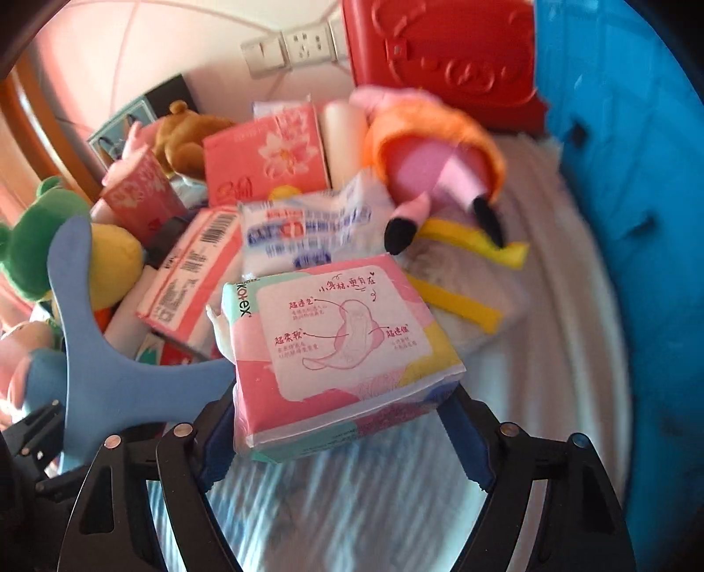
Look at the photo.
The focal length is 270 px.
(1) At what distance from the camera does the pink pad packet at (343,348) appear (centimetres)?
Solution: 8.4cm
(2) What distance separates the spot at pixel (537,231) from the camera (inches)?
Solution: 7.2in
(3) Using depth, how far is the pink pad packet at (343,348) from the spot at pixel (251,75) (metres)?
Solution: 0.548m
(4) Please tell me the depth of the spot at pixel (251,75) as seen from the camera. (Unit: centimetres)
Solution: 35.9cm
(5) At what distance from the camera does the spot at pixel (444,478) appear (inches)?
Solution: 4.7in
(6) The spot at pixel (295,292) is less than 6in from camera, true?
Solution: yes
